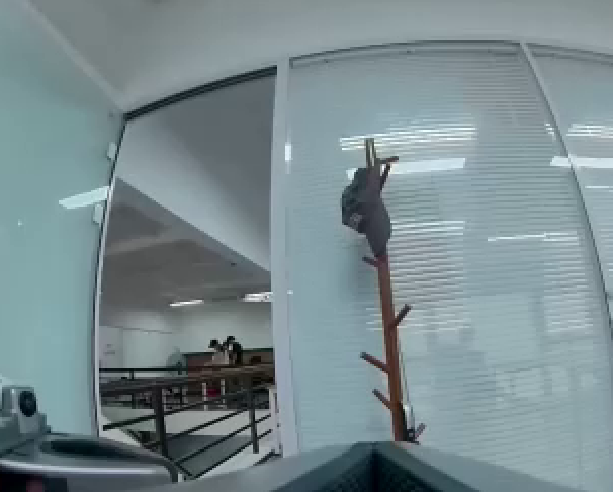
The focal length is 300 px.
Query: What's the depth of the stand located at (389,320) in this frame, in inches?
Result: 29.1 inches
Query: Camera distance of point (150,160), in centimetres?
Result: 210.3 centimetres
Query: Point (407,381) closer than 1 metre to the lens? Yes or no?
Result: yes
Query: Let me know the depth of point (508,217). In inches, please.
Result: 35.0 inches
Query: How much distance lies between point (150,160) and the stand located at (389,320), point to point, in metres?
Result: 2.043 metres
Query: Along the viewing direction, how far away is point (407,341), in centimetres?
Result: 85.0 centimetres
